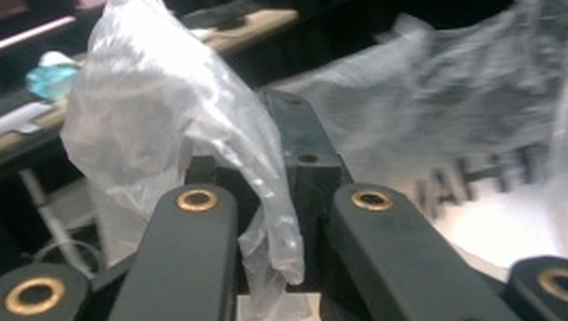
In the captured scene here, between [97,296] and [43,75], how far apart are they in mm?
1261

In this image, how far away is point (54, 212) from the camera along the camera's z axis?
147.9cm

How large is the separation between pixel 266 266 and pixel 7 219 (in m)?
1.622

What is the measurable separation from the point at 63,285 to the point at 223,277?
2.2 cm

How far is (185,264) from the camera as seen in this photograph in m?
0.064

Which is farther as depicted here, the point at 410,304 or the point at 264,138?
the point at 264,138

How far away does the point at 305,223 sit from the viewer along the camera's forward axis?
0.299 feet

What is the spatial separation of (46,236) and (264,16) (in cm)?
101.9

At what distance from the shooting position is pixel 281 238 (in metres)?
0.086

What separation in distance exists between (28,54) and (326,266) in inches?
60.13

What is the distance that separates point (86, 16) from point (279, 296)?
1.520 meters

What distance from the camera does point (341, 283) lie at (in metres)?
0.085

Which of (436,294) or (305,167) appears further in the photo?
(305,167)

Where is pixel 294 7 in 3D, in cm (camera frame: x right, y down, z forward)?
(3.0, -49.7, 152.0)

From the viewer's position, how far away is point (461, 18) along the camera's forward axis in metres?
1.354

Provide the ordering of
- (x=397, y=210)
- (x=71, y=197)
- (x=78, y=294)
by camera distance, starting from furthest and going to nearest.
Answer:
(x=71, y=197), (x=397, y=210), (x=78, y=294)

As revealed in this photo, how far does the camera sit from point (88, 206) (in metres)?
1.562

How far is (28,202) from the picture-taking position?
1.420m

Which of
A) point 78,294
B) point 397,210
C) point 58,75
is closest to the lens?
point 78,294

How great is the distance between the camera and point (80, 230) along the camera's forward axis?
62.03 inches

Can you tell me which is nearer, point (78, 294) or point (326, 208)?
point (78, 294)

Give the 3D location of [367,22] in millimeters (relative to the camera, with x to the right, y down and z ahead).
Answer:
(247, -418, 1442)

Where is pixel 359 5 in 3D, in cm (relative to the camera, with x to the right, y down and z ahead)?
(21.7, -46.1, 140.9)
